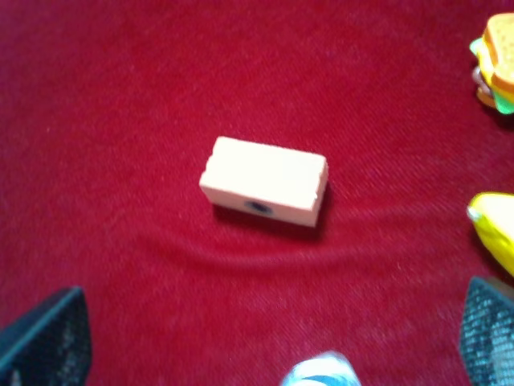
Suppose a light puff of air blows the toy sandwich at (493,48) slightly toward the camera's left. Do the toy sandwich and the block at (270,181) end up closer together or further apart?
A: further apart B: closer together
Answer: B
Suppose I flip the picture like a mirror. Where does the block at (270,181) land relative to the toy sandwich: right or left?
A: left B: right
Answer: B
